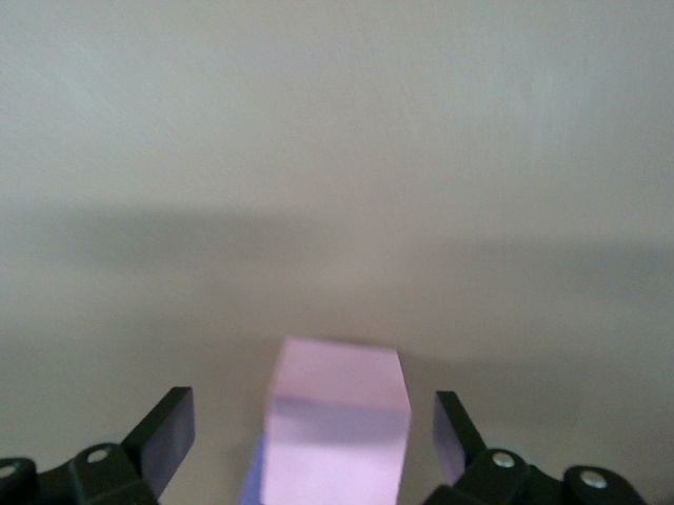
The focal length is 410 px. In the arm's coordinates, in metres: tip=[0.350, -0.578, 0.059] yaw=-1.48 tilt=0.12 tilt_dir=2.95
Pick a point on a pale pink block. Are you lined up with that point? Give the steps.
Pale pink block: pixel (338, 415)
Where the gripper would land: (317, 395)
Error right in the picture ≈ 0.010 m
Error up in the picture ≈ -0.005 m
Picture right, in the arm's axes = (cos(yaw), sin(yaw)) = (cos(-1.48), sin(-1.48)) = (0.091, -0.996)
Picture up, in the arm's axes = (-sin(yaw), cos(yaw)) = (0.996, 0.091)
Move = error right × picture right + error up × picture up = 0.010 × (0.091, -0.996) + (-0.005) × (0.996, 0.091) = (-0.004, -0.010) m
Target = tip + move = (0.350, -0.578) + (-0.004, -0.010) = (0.346, -0.588) m
Length of the move = √((-0.004)² + (-0.010)²) = 0.011 m
Lined up (within 0.02 m)? 0.011 < 0.02, so yes
